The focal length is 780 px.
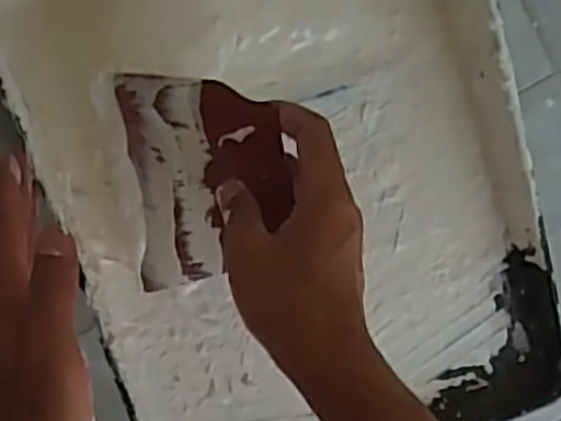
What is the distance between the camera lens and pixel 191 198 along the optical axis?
433 mm

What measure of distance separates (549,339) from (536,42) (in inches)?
22.32

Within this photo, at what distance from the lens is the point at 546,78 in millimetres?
991

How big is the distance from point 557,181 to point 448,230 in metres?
0.560

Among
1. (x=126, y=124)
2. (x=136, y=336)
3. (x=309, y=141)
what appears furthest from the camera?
(x=136, y=336)

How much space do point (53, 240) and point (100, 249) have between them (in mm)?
139

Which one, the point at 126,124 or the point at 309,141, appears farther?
the point at 126,124

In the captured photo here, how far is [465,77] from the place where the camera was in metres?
0.496

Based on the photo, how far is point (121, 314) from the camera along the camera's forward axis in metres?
0.475

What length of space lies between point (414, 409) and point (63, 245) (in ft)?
0.541

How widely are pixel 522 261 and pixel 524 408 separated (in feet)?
0.318

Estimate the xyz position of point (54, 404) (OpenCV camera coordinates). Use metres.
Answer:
(-0.093, 0.080, 0.316)

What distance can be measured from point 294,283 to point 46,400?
116 mm

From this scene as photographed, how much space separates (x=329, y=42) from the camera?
1.632 ft

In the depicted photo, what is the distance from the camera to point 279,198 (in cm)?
41.7

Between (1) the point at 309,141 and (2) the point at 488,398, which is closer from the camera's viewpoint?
(1) the point at 309,141

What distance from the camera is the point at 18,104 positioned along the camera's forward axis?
40.6 cm

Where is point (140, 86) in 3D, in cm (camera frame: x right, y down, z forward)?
(-7.4, -6.6, 42.1)

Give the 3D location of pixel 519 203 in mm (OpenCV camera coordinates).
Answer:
(148, -4, 492)

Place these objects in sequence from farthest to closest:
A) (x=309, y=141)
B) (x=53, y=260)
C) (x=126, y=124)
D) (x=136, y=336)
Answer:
1. (x=136, y=336)
2. (x=126, y=124)
3. (x=309, y=141)
4. (x=53, y=260)

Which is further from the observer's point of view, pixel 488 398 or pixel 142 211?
pixel 488 398

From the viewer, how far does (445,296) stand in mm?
516

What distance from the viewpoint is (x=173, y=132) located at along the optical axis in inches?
16.68
